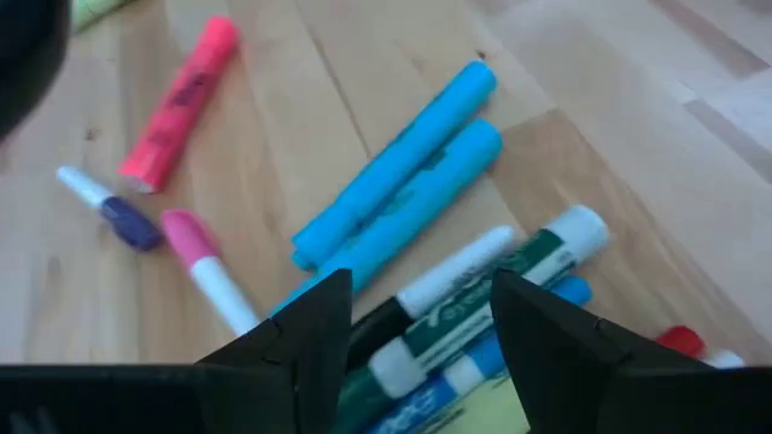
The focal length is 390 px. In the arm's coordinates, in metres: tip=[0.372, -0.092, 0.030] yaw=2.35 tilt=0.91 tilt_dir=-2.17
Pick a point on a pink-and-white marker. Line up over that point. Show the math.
Pink-and-white marker: pixel (188, 235)
Going straight down, the gripper lands at: (437, 316)
Offset right in the image ≈ -0.107 m
Offset up in the image ≈ 0.042 m
Image right, in the arm's axes = (cos(yaw), sin(yaw)) = (cos(2.35), sin(2.35)) = (-0.703, 0.711)
Image up, in the arm's axes = (-sin(yaw), cos(yaw)) = (-0.711, -0.703)
Move = offset right * image right + offset up * image up = -0.107 * (-0.703, 0.711) + 0.042 * (-0.711, -0.703) = (0.045, -0.106) m
Target = tip + move = (0.372, -0.092) + (0.045, -0.106) = (0.417, -0.198) m
Length of the move = sqrt(0.045^2 + (-0.106)^2) = 0.115 m
Lined up to begin with (within 0.02 m)? 0.115 >= 0.02, so no
